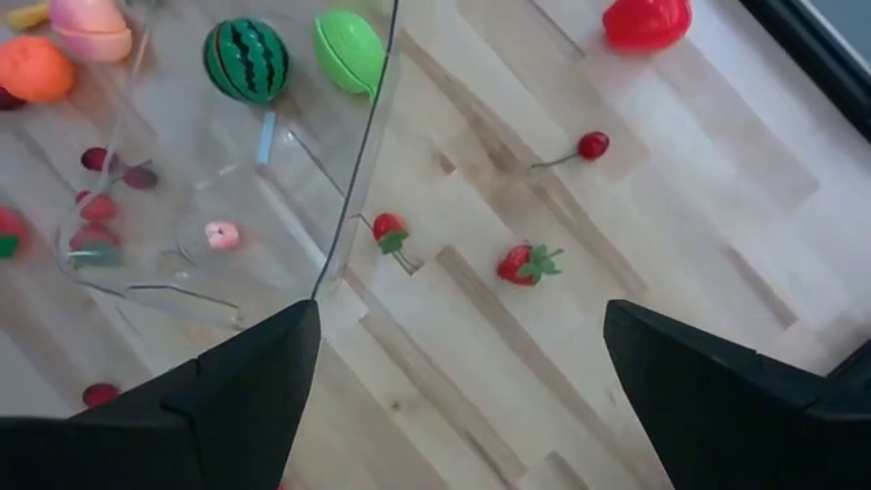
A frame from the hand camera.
Input: From the tips of the fingers, how far is it to the tub at x=346, y=162?
a. 0.205 metres b. 0.411 metres c. 0.290 metres
Output: c
